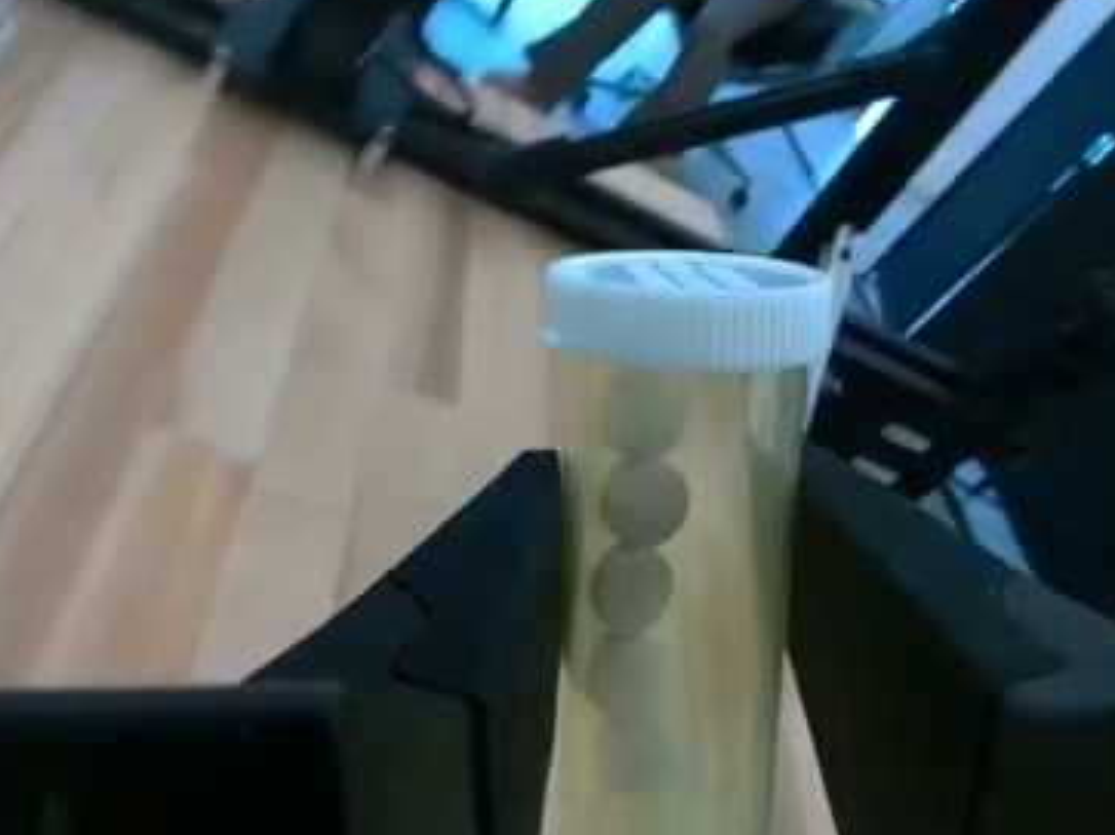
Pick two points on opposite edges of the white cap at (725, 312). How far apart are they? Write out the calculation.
True span ≈ 2.6 cm
Endpoints: (546, 312), (830, 312)
Apparent span = 830 - 546 = 284 px
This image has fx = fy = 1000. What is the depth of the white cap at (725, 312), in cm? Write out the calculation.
Depth = focal length * true span / apparent span = 1000 * 2.6 / 284 = 9.2 cm
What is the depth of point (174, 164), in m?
0.533
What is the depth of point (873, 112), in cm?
66.7
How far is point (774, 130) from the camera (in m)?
0.659
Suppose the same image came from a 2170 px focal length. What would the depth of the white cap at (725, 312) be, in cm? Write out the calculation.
Depth = focal length * true span / apparent span = 2170 * 2.6 / 284 = 19.9 cm
